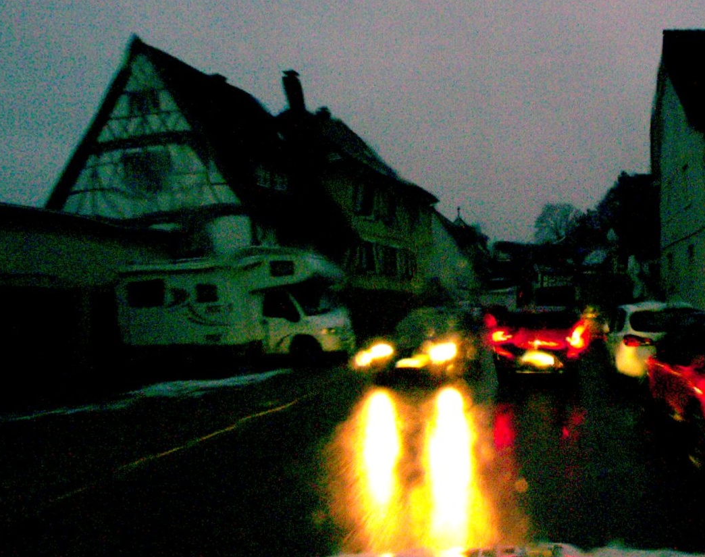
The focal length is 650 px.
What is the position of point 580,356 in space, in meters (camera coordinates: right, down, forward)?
(4.01, 1.37, 11.06)

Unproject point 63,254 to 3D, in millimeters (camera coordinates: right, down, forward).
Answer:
(-6725, -546, 17838)

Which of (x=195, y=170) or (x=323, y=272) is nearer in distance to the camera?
(x=323, y=272)

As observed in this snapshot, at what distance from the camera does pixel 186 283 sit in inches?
702

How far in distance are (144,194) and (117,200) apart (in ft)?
3.41

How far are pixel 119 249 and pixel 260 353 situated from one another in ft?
17.4

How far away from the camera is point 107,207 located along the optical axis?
26.1 meters

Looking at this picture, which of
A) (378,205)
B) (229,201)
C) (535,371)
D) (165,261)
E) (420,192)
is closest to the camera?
(535,371)

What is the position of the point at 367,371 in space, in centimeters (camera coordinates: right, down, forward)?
(38, 206, 1494)

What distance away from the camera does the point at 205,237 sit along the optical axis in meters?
24.3

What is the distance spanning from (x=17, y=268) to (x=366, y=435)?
11.8 m

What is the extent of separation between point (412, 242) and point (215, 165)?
601 inches

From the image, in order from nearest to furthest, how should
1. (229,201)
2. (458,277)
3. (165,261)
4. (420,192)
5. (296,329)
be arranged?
(296,329) < (165,261) < (229,201) < (420,192) < (458,277)

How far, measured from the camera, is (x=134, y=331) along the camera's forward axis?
18.3 m

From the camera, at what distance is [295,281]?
55.3ft

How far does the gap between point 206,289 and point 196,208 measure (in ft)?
24.4

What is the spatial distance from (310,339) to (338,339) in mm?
670

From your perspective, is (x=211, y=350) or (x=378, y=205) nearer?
(x=211, y=350)

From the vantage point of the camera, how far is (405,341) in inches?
523

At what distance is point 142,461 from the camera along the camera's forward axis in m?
7.16

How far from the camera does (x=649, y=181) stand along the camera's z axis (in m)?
26.0

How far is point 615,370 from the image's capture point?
10.2 m

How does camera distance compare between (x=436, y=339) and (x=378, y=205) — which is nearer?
(x=436, y=339)
